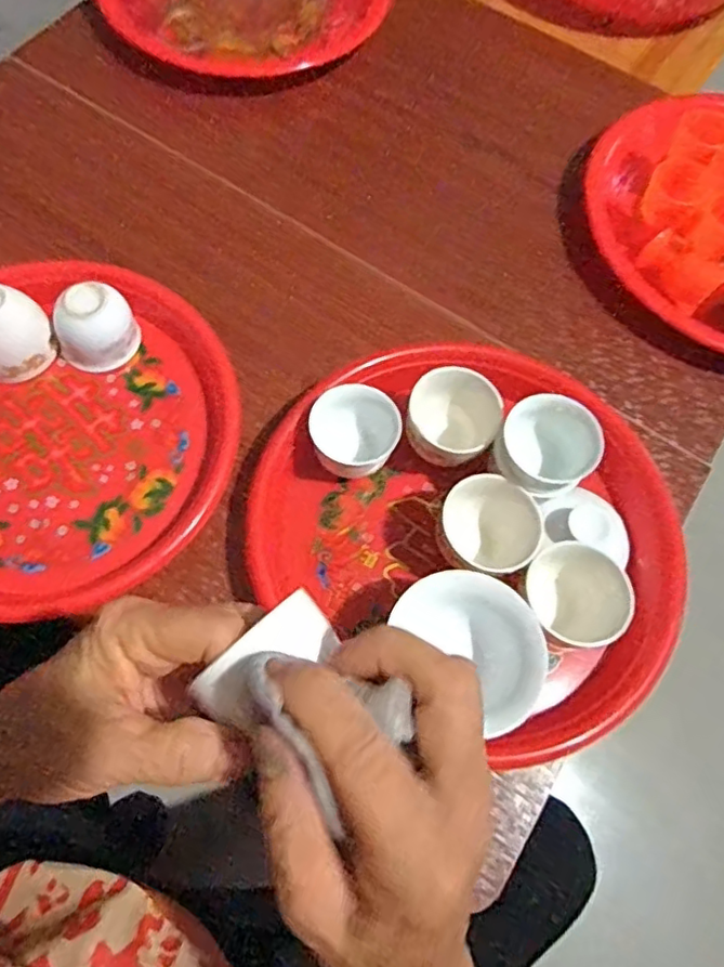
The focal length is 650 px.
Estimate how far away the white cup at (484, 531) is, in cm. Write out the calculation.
Edge pixels: (437, 525), (543, 525)
True size ≈ 6.3 cm
Size in the image = 543 - 437 = 106 px
Distance from the camera = focal length × true size / size in the image = 650 × 6.3 / 106 = 38.6 cm
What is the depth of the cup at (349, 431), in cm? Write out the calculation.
Edge pixels: (353, 383), (353, 479)
True size ≈ 6.0 cm
Size in the image = 479 - 383 = 96 px
Distance from the camera = focal length × true size / size in the image = 650 × 6.0 / 96 = 40.6 cm
